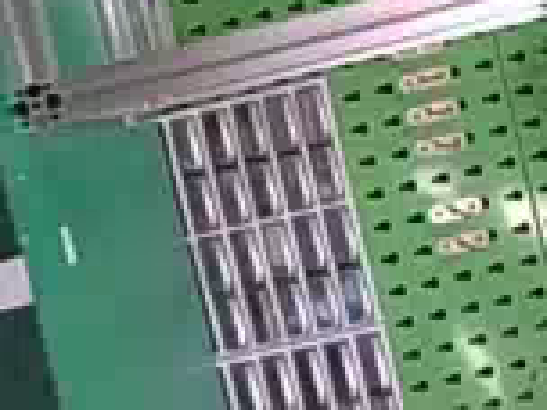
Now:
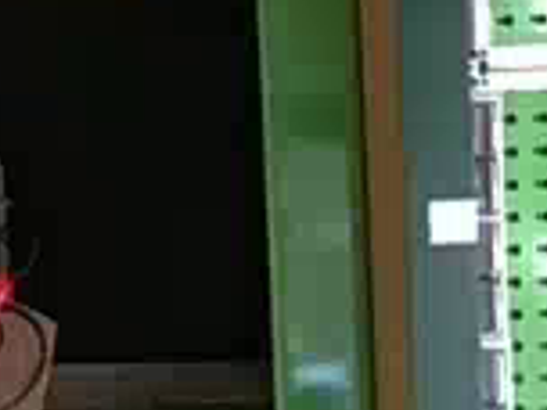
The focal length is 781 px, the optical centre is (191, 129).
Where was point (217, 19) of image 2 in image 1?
hidden
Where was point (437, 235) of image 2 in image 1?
out of view
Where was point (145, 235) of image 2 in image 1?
hidden
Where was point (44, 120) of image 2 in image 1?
out of view
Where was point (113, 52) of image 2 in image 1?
out of view
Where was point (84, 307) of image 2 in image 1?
out of view
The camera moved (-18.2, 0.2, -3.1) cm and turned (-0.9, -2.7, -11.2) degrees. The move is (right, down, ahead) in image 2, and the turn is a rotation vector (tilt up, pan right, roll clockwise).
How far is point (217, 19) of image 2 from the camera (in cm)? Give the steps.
In image 1: hidden, so can't triangulate
Depth: about 125.4 cm
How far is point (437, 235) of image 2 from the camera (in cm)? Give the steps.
In image 1: out of view, so can't triangulate
Depth: about 33.8 cm
